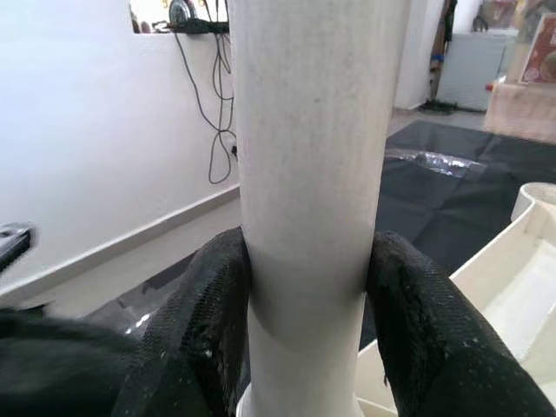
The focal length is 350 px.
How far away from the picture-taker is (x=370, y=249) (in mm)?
88

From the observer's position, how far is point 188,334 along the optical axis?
62 mm

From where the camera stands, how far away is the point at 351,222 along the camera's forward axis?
0.08 m

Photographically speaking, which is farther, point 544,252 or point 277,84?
point 544,252

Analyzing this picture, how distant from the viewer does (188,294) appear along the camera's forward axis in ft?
0.23

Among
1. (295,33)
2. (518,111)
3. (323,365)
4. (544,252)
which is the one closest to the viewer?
(295,33)

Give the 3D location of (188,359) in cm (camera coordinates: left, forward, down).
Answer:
(1.5, 6.0, 2.6)

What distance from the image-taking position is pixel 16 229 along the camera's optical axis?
173 mm

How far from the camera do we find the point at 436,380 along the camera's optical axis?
0.06m

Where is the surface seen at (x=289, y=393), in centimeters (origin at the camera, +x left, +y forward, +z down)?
(-0.4, 9.9, 5.1)

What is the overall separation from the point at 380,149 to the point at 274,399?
76mm

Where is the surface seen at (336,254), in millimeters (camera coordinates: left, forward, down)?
(-14, 80, 11)

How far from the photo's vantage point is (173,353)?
0.197 feet

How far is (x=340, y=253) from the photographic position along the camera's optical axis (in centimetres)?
8.0

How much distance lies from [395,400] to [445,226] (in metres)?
0.36

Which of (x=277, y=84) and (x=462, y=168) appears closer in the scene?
(x=277, y=84)

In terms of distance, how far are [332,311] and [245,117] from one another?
0.05m

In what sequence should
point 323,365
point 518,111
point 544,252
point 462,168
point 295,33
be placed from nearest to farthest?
point 295,33, point 323,365, point 544,252, point 462,168, point 518,111

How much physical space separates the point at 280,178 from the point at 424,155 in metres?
0.56

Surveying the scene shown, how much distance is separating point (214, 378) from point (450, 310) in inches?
1.71

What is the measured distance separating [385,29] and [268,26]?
22 millimetres

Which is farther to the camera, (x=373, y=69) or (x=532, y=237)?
(x=532, y=237)

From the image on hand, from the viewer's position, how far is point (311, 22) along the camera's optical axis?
62 millimetres
